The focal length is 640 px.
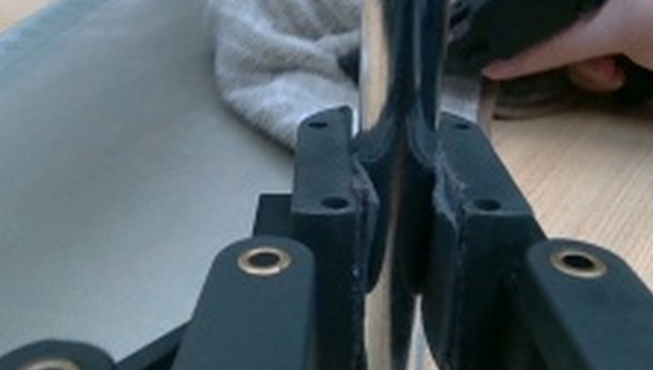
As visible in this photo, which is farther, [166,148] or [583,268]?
[166,148]

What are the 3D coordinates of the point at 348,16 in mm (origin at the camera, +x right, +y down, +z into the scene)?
(11, -86, 318)

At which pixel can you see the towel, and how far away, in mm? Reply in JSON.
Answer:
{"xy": [286, 30], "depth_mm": 316}

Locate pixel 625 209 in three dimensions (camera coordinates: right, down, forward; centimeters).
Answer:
(12.1, 1.0, 26.2)

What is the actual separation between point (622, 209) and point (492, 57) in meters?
0.081

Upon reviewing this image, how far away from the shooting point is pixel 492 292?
0.080m

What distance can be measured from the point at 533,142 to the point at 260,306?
0.843ft

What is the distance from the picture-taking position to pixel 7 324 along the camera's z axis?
0.213 metres

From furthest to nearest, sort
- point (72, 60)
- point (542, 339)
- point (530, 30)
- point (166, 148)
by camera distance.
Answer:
point (72, 60)
point (166, 148)
point (530, 30)
point (542, 339)

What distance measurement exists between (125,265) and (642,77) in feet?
0.790

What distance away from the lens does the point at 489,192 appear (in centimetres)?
8.3

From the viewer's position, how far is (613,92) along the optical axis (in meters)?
0.308

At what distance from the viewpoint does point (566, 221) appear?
255 mm

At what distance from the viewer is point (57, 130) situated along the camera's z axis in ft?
0.993

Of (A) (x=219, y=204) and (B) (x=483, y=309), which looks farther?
(A) (x=219, y=204)

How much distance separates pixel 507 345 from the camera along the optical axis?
81 mm

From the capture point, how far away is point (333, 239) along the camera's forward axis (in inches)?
3.12

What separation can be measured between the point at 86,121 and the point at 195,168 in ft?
0.230
